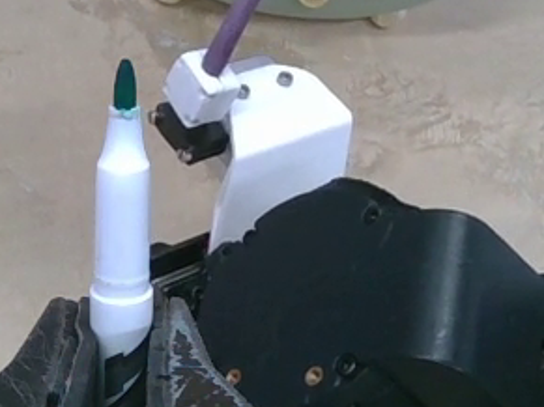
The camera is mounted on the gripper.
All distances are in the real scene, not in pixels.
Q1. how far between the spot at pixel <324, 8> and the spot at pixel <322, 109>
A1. 25.3 cm.

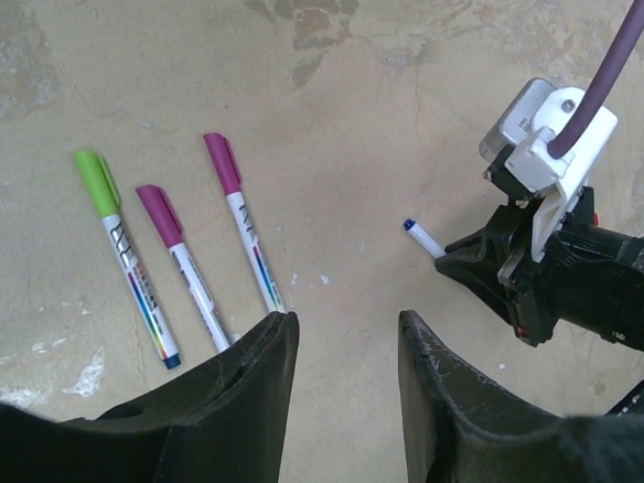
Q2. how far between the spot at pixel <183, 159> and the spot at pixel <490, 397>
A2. 28.0 cm.

